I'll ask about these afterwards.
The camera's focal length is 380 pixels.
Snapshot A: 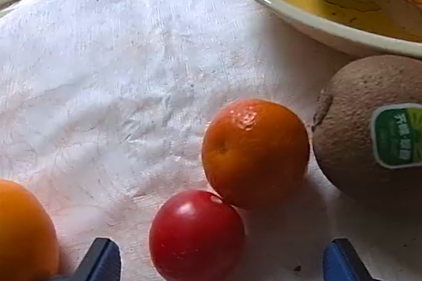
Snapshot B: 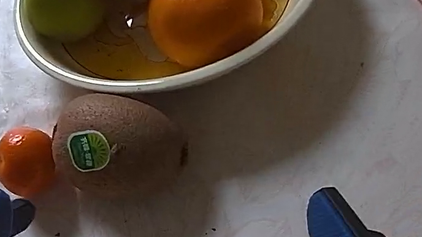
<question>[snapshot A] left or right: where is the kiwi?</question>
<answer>right</answer>
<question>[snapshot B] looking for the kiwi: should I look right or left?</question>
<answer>left</answer>
